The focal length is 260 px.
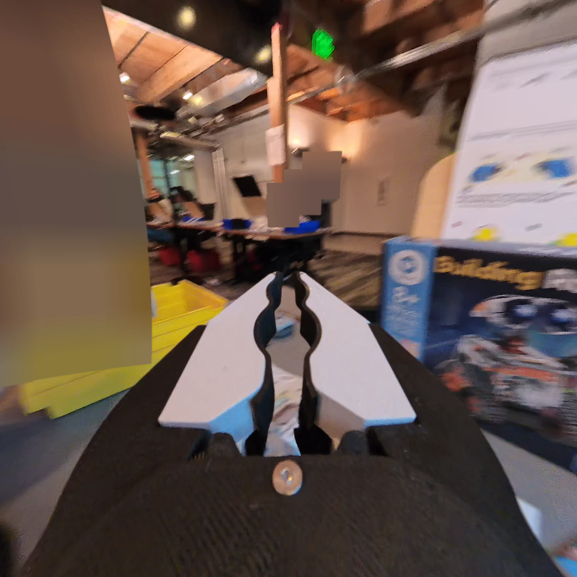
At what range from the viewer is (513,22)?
9.857 feet

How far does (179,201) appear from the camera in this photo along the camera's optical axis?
401.0 cm

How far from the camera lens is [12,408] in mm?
381

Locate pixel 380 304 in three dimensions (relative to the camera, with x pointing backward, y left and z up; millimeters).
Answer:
(-375, -132, -25)

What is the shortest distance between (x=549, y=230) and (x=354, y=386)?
41.7 cm

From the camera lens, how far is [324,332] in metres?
0.091

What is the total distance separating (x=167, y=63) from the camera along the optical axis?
4754 mm

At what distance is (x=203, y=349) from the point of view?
0.084 meters

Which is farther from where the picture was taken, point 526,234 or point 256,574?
point 526,234

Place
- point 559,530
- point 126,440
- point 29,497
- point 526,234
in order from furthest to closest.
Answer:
1. point 526,234
2. point 29,497
3. point 559,530
4. point 126,440

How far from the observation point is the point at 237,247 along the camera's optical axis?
3558mm

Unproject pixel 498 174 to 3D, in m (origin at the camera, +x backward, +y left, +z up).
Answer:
(-0.365, -0.292, 0.157)

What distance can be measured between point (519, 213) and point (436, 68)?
675.8 cm

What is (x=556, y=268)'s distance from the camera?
9.17 inches

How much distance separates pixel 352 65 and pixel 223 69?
2169 mm

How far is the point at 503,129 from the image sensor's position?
1.209ft

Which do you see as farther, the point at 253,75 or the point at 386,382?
the point at 253,75

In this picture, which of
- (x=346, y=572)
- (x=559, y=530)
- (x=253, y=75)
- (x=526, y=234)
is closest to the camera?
(x=346, y=572)

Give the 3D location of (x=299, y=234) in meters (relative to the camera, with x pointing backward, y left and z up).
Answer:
(-2.424, -0.103, 0.488)

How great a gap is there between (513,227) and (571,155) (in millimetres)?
99

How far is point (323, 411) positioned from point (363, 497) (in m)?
0.024

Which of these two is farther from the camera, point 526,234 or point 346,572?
point 526,234

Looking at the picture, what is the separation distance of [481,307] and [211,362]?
1.016 ft
